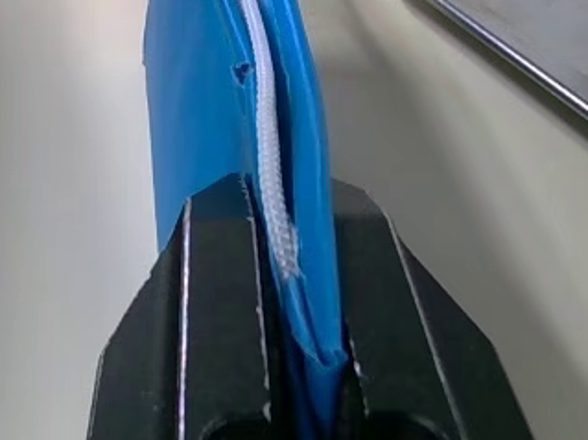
> What distance separates point (x=570, y=78) from the camera? Report lengths in mm. Number only.
201
> Distance, point (x=489, y=46) to point (x=255, y=271)? Report lengths in mm. Number only.
167
> Let me know the depth of point (x=242, y=243). Report lengths in mm. Number only.
73
> Which of point (x=281, y=256) and point (x=87, y=173) is at the front, depth-wise?
point (x=281, y=256)
> Kindly provide the distance between point (x=87, y=173) and point (x=242, y=243). Report lengths in mm. Number only.
123
